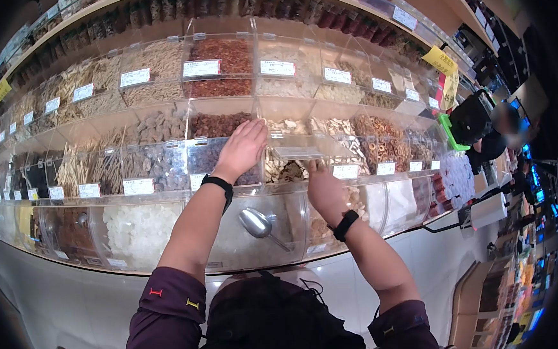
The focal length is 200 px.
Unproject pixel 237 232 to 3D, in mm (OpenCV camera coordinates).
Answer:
(-161, 231, 748)

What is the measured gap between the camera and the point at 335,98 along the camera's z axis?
1.988ft

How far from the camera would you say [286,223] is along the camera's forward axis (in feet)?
2.77

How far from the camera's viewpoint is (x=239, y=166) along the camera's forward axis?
435mm

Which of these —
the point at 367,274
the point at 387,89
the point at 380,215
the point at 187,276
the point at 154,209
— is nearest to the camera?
the point at 187,276

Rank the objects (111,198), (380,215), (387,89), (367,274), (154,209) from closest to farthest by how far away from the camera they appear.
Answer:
(367,274) < (111,198) < (387,89) < (154,209) < (380,215)

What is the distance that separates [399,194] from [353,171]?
2.221 ft

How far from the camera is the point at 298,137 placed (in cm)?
63.0

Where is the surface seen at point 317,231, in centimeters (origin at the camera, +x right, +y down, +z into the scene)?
(16.6, 24.4, 82.0)

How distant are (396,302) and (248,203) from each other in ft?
2.20

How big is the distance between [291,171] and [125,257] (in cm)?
70.2

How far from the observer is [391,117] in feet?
2.62

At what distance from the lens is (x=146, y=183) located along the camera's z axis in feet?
1.36

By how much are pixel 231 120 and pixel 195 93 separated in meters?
0.14

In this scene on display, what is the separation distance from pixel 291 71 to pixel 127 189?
0.53 meters

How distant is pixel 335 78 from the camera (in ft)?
1.69

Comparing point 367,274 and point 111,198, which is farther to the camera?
point 111,198

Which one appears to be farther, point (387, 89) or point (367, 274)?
point (387, 89)

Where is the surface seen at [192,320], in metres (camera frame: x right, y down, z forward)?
(-0.110, 0.190, 0.185)

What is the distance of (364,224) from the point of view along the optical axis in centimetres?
35.8

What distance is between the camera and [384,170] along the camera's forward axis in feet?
2.02

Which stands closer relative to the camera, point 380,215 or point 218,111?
point 218,111

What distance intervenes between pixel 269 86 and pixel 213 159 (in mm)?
258
